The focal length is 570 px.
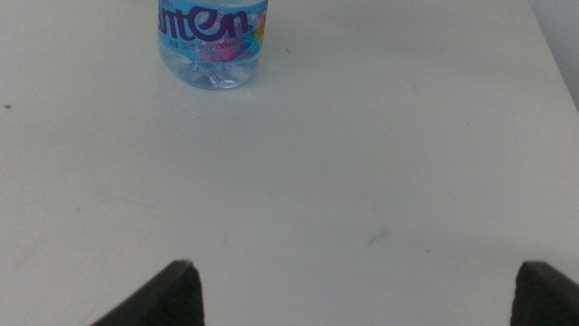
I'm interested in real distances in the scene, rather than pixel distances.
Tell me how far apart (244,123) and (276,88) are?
0.05 m

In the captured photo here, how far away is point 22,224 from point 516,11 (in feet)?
1.58

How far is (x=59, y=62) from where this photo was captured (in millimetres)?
365

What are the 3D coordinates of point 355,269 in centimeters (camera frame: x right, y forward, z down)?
(3.3, 28.7, 5.4)

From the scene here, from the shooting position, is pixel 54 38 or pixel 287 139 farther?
pixel 54 38

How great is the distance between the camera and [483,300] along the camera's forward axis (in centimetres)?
28.7

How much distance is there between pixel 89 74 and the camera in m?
0.36

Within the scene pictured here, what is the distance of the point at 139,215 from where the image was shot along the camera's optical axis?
289 millimetres

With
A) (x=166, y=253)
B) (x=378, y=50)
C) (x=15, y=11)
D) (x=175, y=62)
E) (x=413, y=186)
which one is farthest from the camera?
(x=378, y=50)

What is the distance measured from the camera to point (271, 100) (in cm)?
37.6

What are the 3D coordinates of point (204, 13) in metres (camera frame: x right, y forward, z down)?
(-0.050, 0.339, -0.088)

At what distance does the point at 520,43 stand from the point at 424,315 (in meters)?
0.33

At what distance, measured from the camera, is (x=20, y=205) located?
11.09 inches

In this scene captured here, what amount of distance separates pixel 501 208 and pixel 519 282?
0.24m

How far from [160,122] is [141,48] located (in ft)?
0.25

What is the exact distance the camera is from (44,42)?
377 millimetres

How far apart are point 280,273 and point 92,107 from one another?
0.499ft

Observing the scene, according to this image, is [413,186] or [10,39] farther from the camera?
[10,39]

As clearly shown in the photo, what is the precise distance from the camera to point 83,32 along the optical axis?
1.289 feet

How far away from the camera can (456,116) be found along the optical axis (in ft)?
1.32

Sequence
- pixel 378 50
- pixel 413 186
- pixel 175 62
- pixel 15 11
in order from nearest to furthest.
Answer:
pixel 413 186
pixel 175 62
pixel 15 11
pixel 378 50

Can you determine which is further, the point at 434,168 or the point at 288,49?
the point at 288,49

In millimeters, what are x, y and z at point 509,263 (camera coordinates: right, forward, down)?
(121, 308, 55)
